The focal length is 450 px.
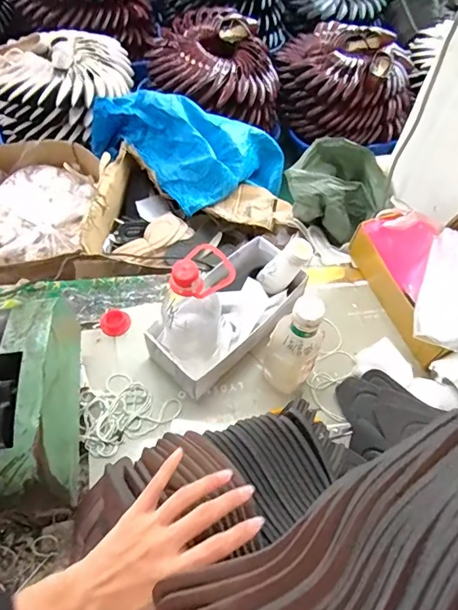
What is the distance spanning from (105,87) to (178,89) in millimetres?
260

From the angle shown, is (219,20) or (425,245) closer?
(425,245)

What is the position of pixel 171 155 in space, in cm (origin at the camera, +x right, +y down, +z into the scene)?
(-18.5, -48.1, 145.3)

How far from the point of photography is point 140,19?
1.939 metres

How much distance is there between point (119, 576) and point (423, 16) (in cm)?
259.6

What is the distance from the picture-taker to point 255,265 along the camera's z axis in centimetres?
83.3

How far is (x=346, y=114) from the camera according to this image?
1.736 meters

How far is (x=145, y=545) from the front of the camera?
0.356 metres

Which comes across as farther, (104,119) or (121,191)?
(104,119)

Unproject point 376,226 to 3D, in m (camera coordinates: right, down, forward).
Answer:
(0.259, -0.137, 0.791)

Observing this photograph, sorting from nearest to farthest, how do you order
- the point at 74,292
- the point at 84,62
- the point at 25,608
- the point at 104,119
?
the point at 25,608
the point at 74,292
the point at 104,119
the point at 84,62

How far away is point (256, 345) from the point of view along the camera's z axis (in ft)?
2.621

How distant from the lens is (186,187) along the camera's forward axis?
1358 mm

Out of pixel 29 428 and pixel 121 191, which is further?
pixel 121 191

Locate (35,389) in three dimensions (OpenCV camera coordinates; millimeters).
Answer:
(-209, 91, 488)

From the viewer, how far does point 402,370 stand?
74.9 centimetres

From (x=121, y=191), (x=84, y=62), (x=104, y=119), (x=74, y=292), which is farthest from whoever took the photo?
(x=84, y=62)

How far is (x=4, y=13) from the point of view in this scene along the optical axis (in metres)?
1.871

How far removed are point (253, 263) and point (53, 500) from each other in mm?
496

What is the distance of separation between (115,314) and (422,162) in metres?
0.729

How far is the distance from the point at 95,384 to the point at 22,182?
35.72 inches

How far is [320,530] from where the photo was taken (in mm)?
271

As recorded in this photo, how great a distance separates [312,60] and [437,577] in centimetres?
182.1
